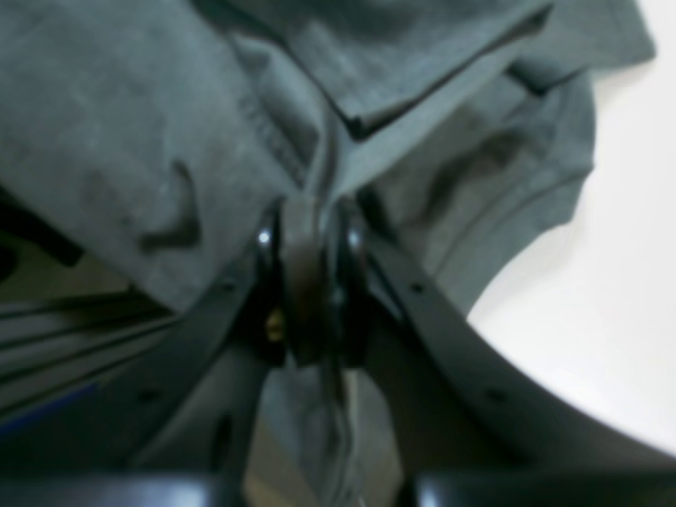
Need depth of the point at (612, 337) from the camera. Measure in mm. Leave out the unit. 181
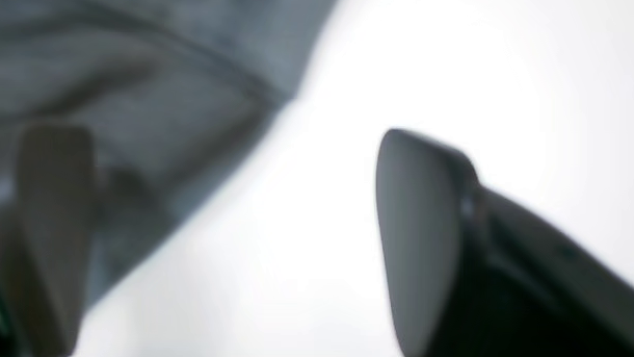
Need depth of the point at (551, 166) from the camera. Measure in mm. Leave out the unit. 189
